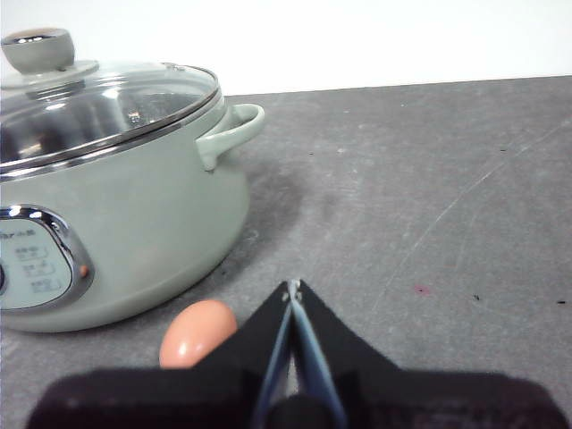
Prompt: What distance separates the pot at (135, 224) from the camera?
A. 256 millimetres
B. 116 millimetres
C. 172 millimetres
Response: A. 256 millimetres

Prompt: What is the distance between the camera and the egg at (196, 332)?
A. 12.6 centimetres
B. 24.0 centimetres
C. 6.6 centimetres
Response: B. 24.0 centimetres

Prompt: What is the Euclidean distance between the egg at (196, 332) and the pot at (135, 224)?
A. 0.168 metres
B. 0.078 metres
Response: B. 0.078 metres

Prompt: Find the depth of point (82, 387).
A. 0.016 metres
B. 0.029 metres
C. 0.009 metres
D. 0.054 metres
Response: D. 0.054 metres

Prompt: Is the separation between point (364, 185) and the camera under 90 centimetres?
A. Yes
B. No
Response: A. Yes

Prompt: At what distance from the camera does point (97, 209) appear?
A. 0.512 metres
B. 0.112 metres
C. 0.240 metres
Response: C. 0.240 metres

